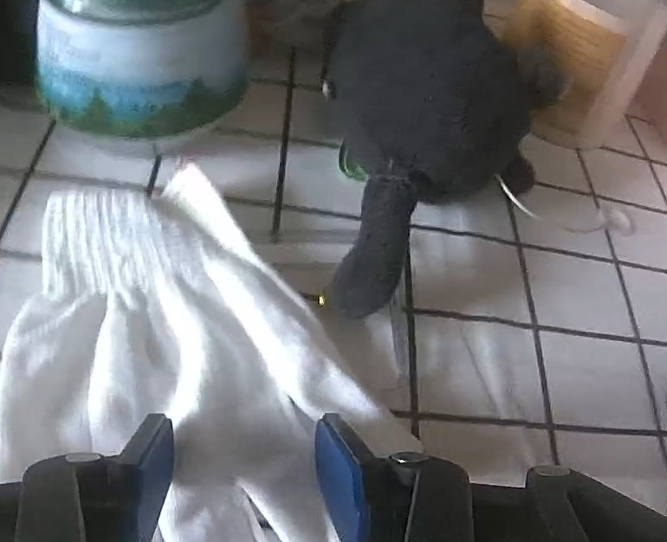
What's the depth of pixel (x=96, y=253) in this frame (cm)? about 19.1 centimeters
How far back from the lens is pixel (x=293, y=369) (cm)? about 16.3 centimeters
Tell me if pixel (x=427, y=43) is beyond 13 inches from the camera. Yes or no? no
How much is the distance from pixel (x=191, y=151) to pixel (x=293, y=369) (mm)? about 117 millimeters
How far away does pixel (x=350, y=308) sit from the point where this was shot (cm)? about 19.4 centimeters
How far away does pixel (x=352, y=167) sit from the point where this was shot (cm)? about 25.3 centimeters
